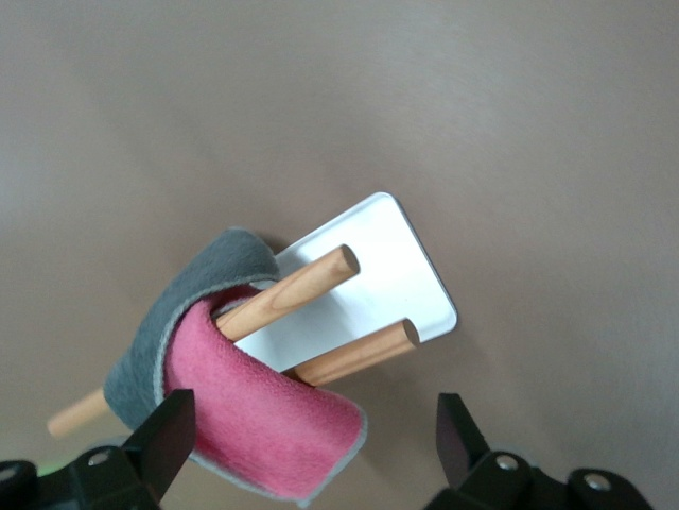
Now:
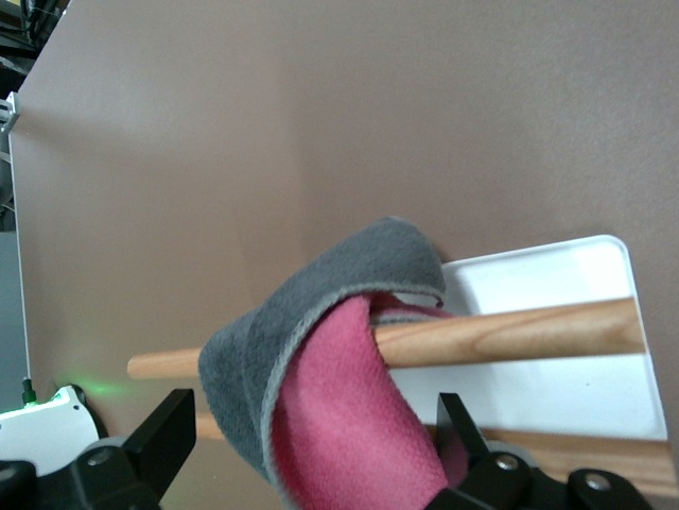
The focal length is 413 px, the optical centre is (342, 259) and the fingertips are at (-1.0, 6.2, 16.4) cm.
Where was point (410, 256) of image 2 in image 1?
[239, 257]
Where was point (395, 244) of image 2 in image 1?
[227, 252]
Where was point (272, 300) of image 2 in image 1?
[141, 327]
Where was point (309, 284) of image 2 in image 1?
[164, 305]
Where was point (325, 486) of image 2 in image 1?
[230, 440]
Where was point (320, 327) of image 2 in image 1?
[178, 332]
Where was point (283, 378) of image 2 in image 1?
[163, 377]
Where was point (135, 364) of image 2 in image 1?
[55, 424]
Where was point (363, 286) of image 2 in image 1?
[201, 293]
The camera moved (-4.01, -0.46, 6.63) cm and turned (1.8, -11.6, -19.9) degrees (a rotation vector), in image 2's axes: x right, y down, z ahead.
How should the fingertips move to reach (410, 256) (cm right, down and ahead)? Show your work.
In image 1: (239, 257)
Lens distortion: small
Corrected for the turn = (239, 257) rotated by (-1.8, 11.6, 19.9) degrees = (327, 250)
Parallax in x = 327 − 410 = -83 px
Pixels from centre = 327 − 342 = -15 px
Depth = (focal length × move right − pixels from centre × move ahead) ÷ parallax = (413 × (-4.01) − (-15) × 6.63) ÷ (-83) = (-1656.13 − (-99.45)) ÷ (-83) = -1556.68 ÷ (-83) = 18.8 cm
Right of the camera = (x − centre x) × depth ÷ focal length = (410 − 342) × 18.8 ÷ 413 = 3.1 cm
Down from the camera = (y − centre y) × depth ÷ focal length = (256 − 259) × 18.8 ÷ 413 = -0.1 cm
From the fingertips = (right, down, depth) − fingertips = (3.1, -0.1, 18.8) − (-1.0, 6.2, 16.4) = (4.1, -6.3, 2.4) cm
Between the fingers? no
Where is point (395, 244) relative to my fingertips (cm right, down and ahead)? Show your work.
In image 1: (227, 252)
Lens distortion: small
Corrected for the turn = (227, 252) rotated by (-1.8, 11.6, 19.9) degrees = (319, 241)
Parallax in x = 319 − 395 = -76 px
Pixels from centre = 319 − 342 = -23 px
Depth = (focal length × move right − pixels from centre × move ahead) ÷ parallax = (413 × (-4.01) − (-23) × 6.63) ÷ (-76) = (-1656.13 − (-152.49)) ÷ (-76) = -1503.64 ÷ (-76) = 19.8 cm
Right of the camera = (x − centre x) × depth ÷ focal length = (395 − 342) × 19.8 ÷ 413 = 2.5 cm
Down from the camera = (y − centre y) × depth ÷ focal length = (244 − 259) × 19.8 ÷ 413 = -0.7 cm
From the fingertips = (right, down, depth) − fingertips = (2.5, -0.7, 19.8) − (-1.0, 6.2, 16.4) = (3.5, -6.9, 3.4) cm
Between the fingers? no
